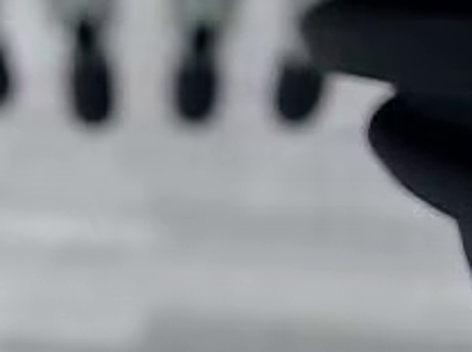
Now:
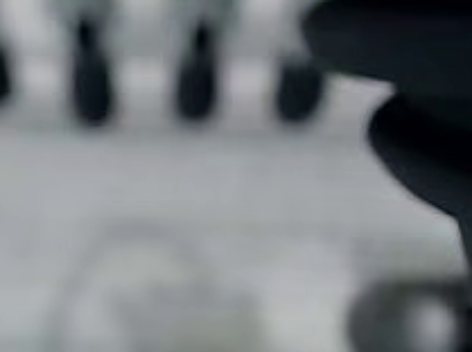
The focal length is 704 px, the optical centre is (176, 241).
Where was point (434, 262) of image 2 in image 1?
out of view
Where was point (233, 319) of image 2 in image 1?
out of view
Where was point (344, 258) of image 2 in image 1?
out of view
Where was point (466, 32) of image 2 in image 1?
on the gripper
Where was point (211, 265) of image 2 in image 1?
out of view
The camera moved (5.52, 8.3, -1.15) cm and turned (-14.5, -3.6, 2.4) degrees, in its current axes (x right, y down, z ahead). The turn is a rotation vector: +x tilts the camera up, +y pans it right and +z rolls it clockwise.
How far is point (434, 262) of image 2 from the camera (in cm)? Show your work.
In image 1: out of view, so can't triangulate
Depth by eye ~ 39.0 cm
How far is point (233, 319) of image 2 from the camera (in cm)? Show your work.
In image 1: out of view, so can't triangulate
Depth by eye ~ 38.9 cm
